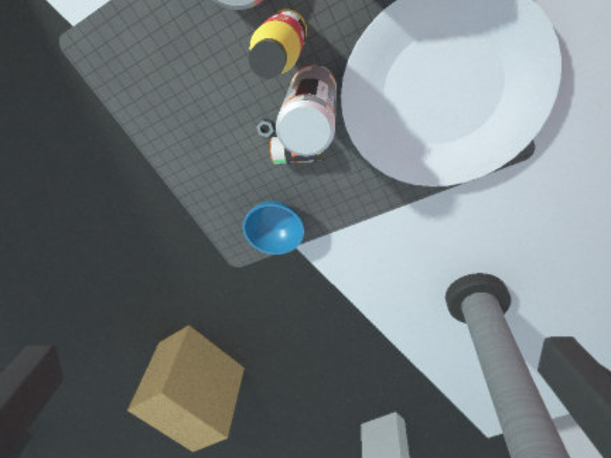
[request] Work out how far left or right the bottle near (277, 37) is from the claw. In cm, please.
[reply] 1.6 cm left
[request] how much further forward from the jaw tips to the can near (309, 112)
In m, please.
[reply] about 0.278 m
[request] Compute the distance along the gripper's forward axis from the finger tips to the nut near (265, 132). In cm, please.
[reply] about 42.4 cm
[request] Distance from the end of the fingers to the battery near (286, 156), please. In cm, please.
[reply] about 40.2 cm
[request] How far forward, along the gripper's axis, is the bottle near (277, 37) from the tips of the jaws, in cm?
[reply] about 28.8 cm
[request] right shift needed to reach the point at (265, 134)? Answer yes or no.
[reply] no
